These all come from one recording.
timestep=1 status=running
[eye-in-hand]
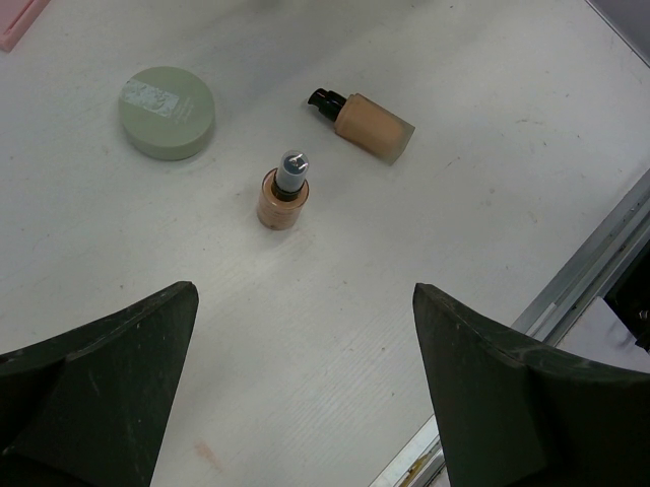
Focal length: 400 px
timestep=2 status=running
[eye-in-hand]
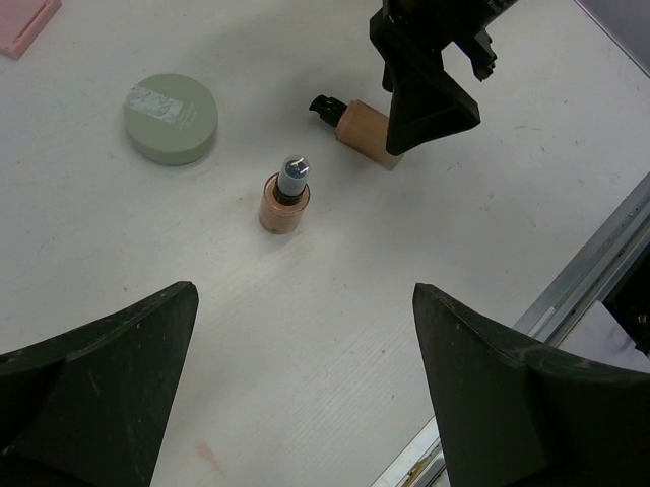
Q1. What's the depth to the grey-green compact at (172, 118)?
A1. 33.3 cm.

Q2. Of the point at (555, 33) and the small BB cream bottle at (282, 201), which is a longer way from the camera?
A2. The point at (555, 33).

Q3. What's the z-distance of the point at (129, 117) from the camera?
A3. 32.5 cm.

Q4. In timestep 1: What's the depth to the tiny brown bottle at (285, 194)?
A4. 29.3 cm.

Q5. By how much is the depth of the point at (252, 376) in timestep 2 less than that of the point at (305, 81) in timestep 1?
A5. 7.9 cm.

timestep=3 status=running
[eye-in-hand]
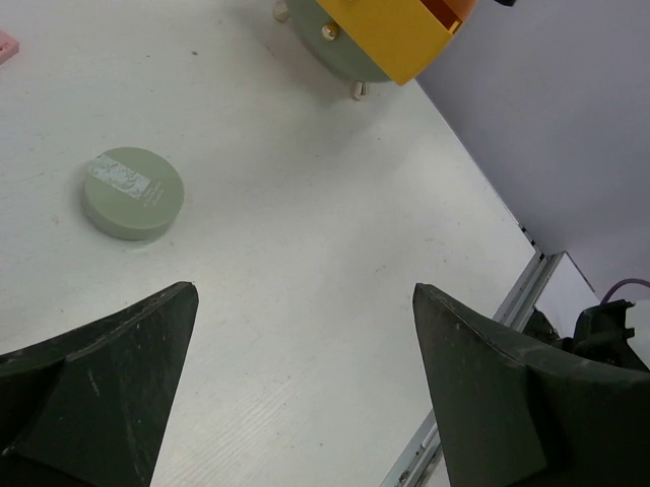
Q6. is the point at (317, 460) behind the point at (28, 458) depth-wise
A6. Yep.

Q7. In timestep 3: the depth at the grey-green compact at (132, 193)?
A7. 32.1 cm.

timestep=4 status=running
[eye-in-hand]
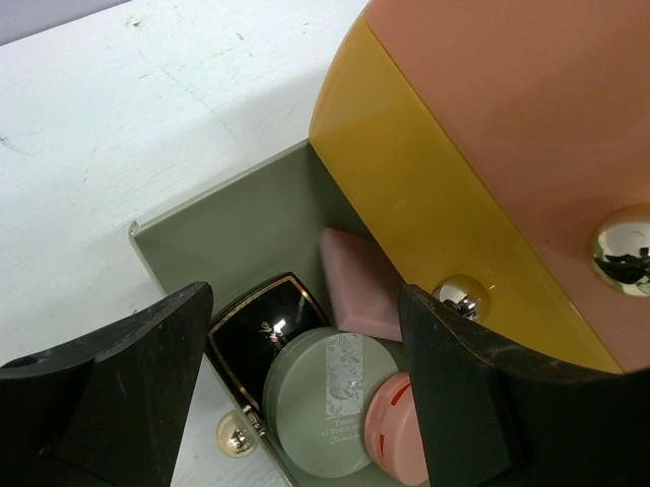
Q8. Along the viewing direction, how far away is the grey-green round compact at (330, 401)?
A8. 20.6 cm.

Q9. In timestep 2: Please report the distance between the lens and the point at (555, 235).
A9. 42.1 cm.

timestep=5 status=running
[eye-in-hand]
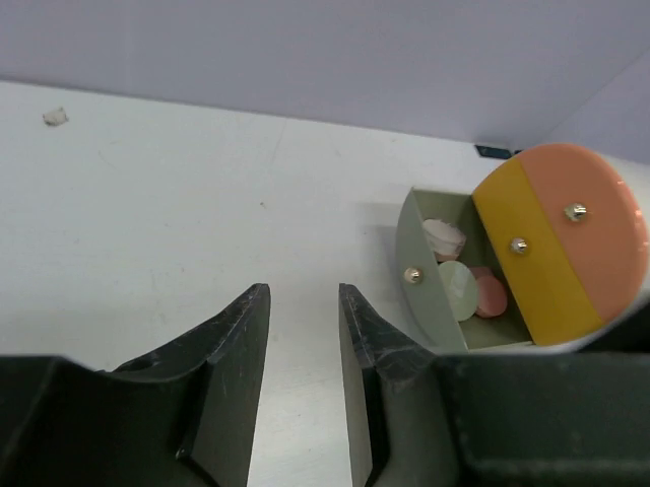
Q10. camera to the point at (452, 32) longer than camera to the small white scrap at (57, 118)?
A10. Yep.

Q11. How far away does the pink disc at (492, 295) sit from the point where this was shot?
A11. 49.9 cm.

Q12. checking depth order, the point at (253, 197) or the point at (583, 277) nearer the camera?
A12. The point at (583, 277).

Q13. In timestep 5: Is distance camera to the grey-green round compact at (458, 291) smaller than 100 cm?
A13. Yep.

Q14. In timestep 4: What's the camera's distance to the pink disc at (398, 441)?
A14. 19.7 cm.

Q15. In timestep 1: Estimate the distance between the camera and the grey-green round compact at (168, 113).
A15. 32.6 cm.

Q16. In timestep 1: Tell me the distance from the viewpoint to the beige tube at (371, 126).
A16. 36.6 cm.

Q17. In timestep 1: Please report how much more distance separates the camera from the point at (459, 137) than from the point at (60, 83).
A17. 7.9 cm.

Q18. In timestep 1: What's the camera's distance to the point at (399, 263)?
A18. 36.8 cm.

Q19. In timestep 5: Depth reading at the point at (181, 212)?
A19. 47.3 cm.

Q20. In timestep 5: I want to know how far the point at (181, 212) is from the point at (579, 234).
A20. 44.4 cm.

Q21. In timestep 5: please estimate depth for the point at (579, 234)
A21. 41.8 cm.

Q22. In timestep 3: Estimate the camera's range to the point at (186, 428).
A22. 30.3 cm.

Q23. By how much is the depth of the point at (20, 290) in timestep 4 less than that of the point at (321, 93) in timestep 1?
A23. 13.0 cm.

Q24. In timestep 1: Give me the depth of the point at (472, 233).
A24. 39.3 cm.

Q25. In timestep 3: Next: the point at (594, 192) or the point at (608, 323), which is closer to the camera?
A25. The point at (608, 323).

